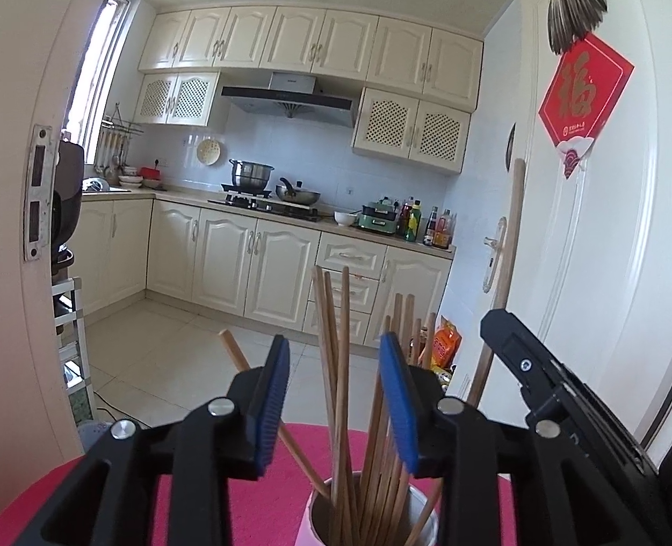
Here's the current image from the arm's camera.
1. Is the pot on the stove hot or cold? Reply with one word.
Unknown
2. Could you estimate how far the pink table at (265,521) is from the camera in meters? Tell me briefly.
0.23 metres from the camera.
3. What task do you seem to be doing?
I seem to be picking up or placing a chopstick at a container.
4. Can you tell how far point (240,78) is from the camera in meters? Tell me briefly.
Around 2.11 metres.
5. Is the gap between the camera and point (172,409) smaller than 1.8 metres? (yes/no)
Yes
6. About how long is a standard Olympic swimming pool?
50 metres
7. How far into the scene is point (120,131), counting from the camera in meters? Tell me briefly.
It's about 2.07 metres away.
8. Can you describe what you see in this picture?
A gripper with blue-padded fingers is near a container of wooden sticks or chopsticks on a pink surface, with a kitchen of cream-coloured cabinets behind it.
